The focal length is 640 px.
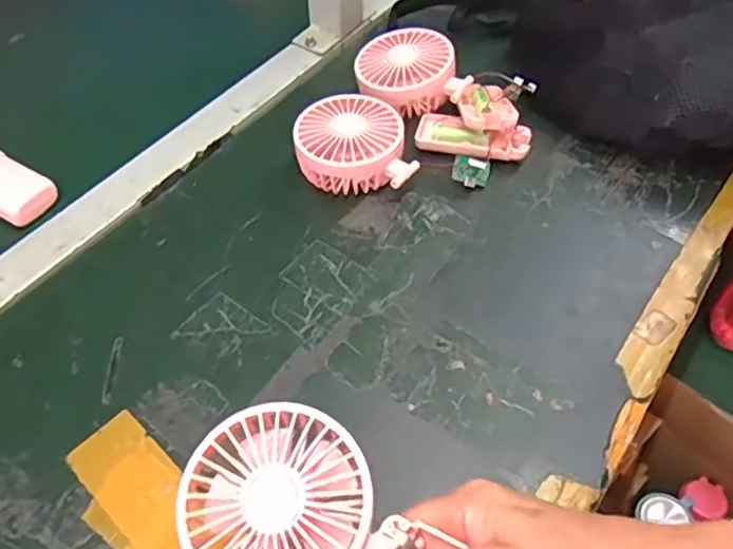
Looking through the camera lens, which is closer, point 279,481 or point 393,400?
point 279,481

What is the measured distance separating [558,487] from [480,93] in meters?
0.334

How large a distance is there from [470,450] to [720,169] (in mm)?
335

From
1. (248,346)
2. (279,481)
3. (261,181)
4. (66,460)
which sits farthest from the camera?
(261,181)

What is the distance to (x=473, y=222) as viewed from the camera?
0.503 metres

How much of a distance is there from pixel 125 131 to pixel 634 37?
1.896 ft

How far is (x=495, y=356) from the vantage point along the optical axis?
43.0cm

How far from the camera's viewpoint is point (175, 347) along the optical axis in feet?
1.442

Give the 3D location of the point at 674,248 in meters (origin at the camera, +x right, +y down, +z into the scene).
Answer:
(0.232, -0.019, 0.485)

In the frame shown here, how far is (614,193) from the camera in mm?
520

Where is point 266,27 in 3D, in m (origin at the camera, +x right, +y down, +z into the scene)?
(-0.122, -0.300, 0.783)

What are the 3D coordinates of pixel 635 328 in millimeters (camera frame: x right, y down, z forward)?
(184, 37, 440)

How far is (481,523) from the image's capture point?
11.42 inches

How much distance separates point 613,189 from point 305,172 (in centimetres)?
25.0

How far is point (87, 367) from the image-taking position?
431 mm

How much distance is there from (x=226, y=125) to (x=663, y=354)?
397 mm

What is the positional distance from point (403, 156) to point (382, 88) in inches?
2.86

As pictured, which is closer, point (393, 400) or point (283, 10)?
point (393, 400)

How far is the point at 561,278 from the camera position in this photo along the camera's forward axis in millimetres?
468

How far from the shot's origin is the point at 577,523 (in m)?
0.278

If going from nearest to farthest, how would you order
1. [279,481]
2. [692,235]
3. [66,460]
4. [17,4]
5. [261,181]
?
[279,481]
[66,460]
[692,235]
[261,181]
[17,4]

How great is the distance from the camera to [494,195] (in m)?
0.521
